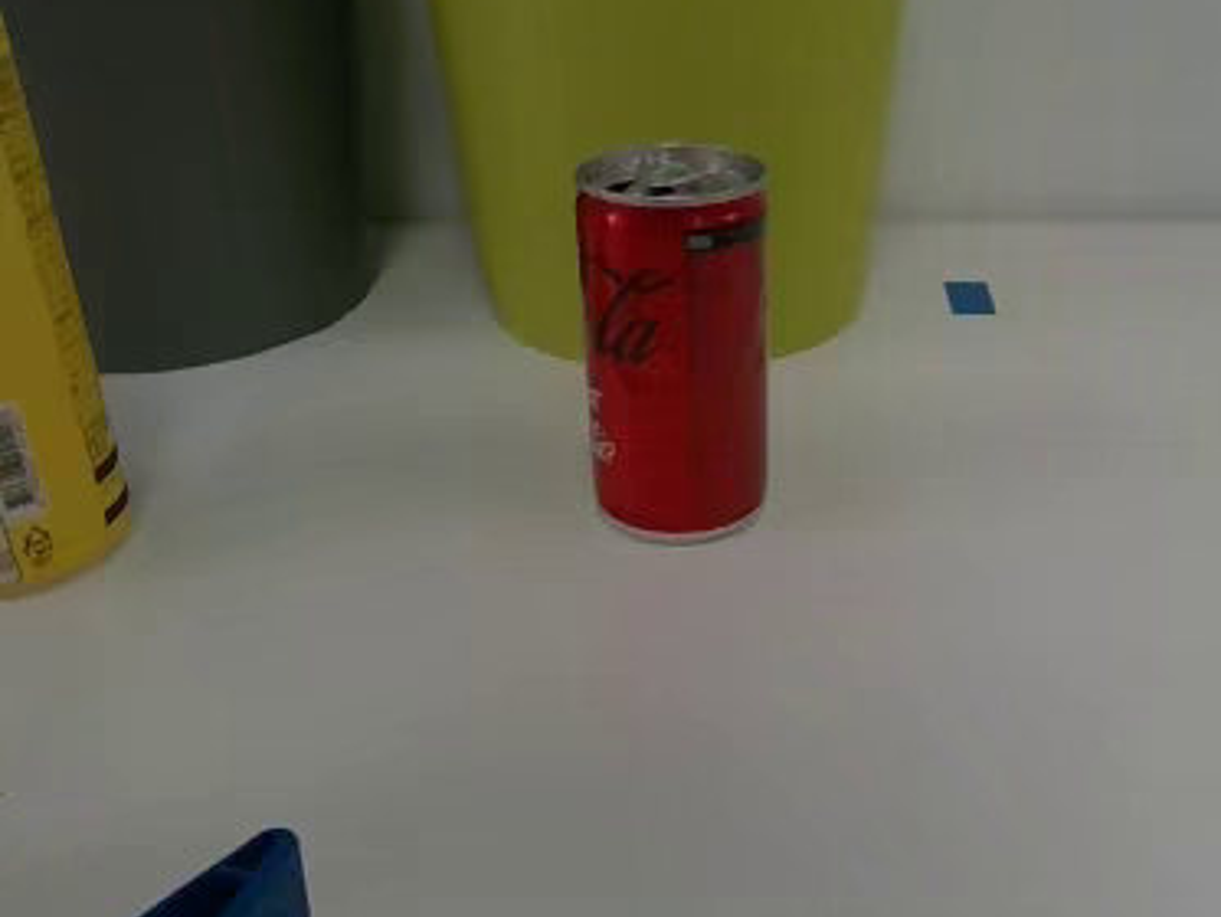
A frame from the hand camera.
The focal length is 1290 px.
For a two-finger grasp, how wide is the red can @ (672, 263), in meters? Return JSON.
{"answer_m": 0.049}
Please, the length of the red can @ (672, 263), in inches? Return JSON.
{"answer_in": 4.4}
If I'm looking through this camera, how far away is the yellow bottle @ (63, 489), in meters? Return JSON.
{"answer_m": 0.343}
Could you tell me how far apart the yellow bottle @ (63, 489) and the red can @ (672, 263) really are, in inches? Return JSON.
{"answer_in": 6.9}
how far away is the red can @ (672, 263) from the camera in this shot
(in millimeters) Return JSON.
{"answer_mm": 332}
